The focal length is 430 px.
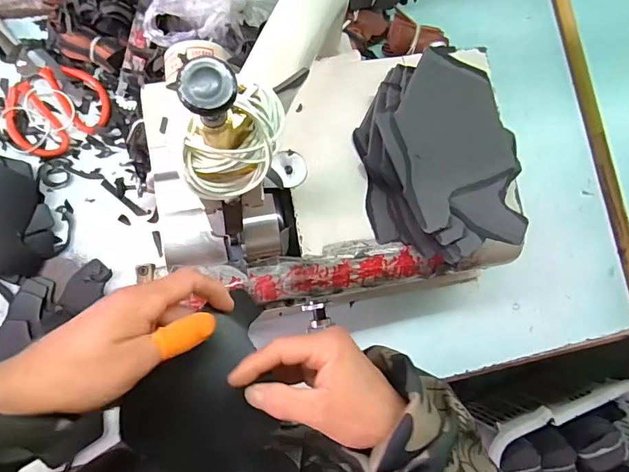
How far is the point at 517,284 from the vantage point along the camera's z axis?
55.9cm

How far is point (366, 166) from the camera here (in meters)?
0.40

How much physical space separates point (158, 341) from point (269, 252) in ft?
0.47

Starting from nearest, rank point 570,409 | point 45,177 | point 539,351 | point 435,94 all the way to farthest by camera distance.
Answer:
point 435,94, point 45,177, point 539,351, point 570,409

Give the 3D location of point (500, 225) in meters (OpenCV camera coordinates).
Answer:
(0.159, -0.009, 0.369)

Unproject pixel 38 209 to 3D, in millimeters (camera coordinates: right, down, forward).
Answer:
(-312, -30, 487)

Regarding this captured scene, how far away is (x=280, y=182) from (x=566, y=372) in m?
1.33

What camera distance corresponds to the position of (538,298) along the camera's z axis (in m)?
0.56

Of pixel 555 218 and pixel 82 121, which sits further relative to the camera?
pixel 555 218

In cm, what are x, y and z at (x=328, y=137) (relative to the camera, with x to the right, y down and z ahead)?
(1.4, -9.2, 40.6)

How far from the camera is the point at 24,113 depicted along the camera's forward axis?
0.51m

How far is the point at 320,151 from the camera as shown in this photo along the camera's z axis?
1.321 feet

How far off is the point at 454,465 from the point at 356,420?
0.260 feet

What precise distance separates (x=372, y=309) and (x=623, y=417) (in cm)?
104.2

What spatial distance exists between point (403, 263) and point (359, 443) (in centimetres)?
17.4

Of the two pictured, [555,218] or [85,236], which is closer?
[85,236]

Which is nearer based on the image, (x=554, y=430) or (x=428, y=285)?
(x=428, y=285)

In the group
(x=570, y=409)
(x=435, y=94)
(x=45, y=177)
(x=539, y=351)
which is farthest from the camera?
(x=570, y=409)

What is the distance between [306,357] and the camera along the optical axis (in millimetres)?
300

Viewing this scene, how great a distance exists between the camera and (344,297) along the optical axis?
0.54 m

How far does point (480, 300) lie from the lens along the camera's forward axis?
554mm

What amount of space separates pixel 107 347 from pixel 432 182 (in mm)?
281

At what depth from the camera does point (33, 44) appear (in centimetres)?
51.8
